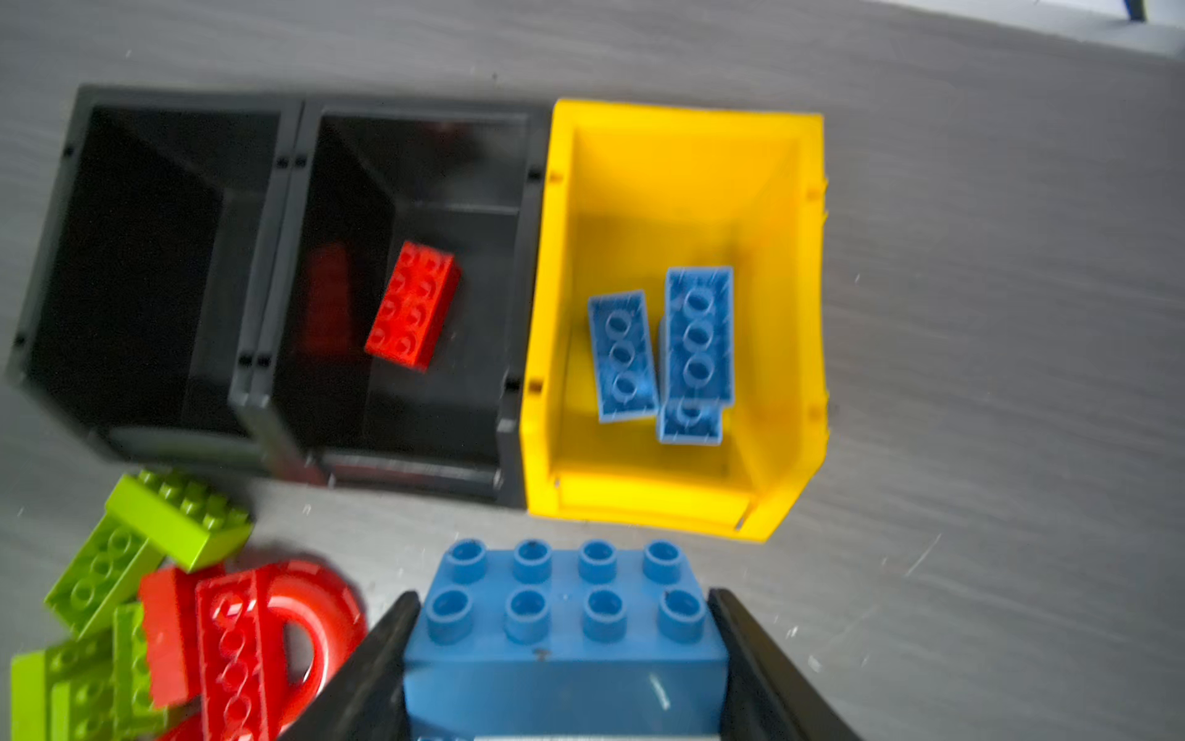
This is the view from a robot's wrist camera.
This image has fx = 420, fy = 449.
**Question:** Width of the yellow bin at <792, 289> please. Give it in cm. Digits only.
**Answer:** 12.0

**Question:** Which object, the outer black bin at <179, 102> or the yellow bin at <792, 289>, has more distance to the camera?
**Answer:** outer black bin

**Question:** What depth would a depth sensor at the camera report for the blue bricks? Give it in cm. Digits only.
**Answer:** 20.4

